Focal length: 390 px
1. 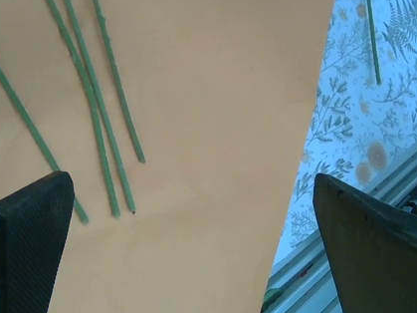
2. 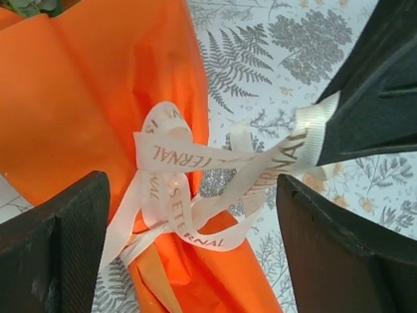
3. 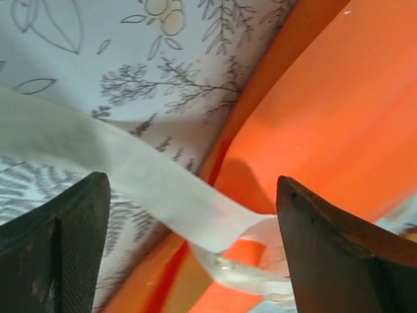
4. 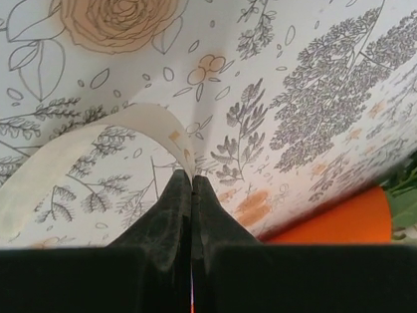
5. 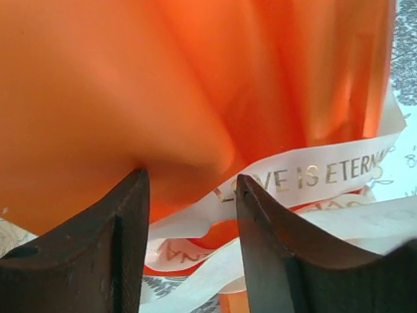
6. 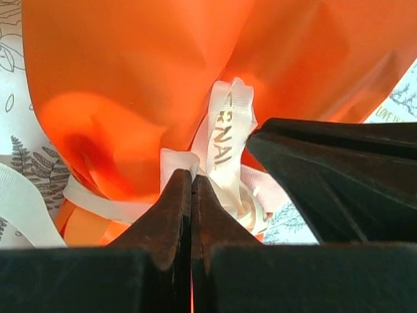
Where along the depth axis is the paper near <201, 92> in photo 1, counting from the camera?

Around 39.2 cm

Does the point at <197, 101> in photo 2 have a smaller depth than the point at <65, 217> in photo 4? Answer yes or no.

No

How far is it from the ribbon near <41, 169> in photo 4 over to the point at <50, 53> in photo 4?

Around 5.9 cm

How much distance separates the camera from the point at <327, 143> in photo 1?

Around 48.3 cm

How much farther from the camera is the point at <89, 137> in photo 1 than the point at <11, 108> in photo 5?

20.4 cm

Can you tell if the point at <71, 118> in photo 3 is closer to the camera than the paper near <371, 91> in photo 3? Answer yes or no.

Yes

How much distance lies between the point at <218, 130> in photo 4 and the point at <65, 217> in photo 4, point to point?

Around 9.2 cm

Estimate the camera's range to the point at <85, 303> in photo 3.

Around 11.9 cm

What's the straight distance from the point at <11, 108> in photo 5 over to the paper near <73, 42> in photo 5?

Around 2.9 cm

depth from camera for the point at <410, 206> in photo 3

Around 61.8 cm

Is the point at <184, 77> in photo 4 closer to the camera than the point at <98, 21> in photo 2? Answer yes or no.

Yes

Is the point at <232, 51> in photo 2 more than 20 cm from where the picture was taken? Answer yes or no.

Yes

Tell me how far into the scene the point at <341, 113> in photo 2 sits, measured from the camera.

Around 13.9 cm

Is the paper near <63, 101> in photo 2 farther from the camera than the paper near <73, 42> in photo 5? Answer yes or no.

Yes

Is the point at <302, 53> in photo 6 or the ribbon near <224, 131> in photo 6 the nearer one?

The ribbon near <224, 131> in photo 6

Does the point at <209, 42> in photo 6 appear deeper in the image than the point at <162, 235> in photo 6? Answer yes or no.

Yes

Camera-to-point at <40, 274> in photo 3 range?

Around 8.4 cm

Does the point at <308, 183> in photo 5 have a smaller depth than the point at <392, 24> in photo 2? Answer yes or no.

No

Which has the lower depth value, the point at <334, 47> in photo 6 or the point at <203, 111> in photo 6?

The point at <203, 111> in photo 6

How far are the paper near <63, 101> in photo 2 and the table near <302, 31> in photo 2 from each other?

Around 36.5 cm

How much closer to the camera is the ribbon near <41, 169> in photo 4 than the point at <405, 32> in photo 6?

6.4 cm

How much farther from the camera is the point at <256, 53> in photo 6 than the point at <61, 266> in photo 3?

11.1 cm

